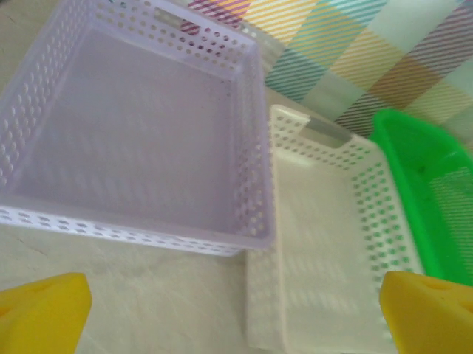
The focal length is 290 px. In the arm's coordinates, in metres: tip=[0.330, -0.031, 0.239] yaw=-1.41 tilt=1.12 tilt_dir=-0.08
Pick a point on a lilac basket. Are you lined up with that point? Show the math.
Lilac basket: at (133, 133)
Going straight down, the gripper lands at: (123, 344)
Offset right in the image ≈ -0.036 m, after correcting for the viewing angle (in raw pixels, the point is right of the landing spot)
Offset up in the image ≈ 0.230 m
Image right, in the arm's axes = (cos(yaw), sin(yaw)) = (cos(-1.41), sin(-1.41)) = (0.160, -0.987)
Image up, in the arm's axes = (-sin(yaw), cos(yaw)) = (0.987, 0.160)
Move = offset right × image right + offset up × image up = -0.036 × (0.160, -0.987) + 0.230 × (0.987, 0.160) = (0.221, 0.072) m
New position = tip + move = (0.330, -0.031) + (0.221, 0.072) = (0.551, 0.041) m
Distance to move = √(0.221² + 0.072²) = 0.232 m
Lined up (within 0.02 m)? 0.232 ≥ 0.02, so no
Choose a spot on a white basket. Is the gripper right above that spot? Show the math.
White basket: at (325, 221)
Going straight down, the gripper lands at: (123, 344)
Offset right in the image ≈ 0.255 m
Offset up in the image ≈ 0.167 m
Image right, in the arm's axes = (cos(yaw), sin(yaw)) = (cos(-1.41), sin(-1.41)) = (0.160, -0.987)
Image up, in the arm's axes = (-sin(yaw), cos(yaw)) = (0.987, 0.160)
Move = offset right × image right + offset up × image up = 0.255 × (0.160, -0.987) + 0.167 × (0.987, 0.160) = (0.206, -0.225) m
New position = tip + move = (0.330, -0.031) + (0.206, -0.225) = (0.536, -0.256) m
Distance to move = √(0.206² + (-0.225)²) = 0.305 m
Lined up (within 0.02 m)? 0.305 ≥ 0.02, so no
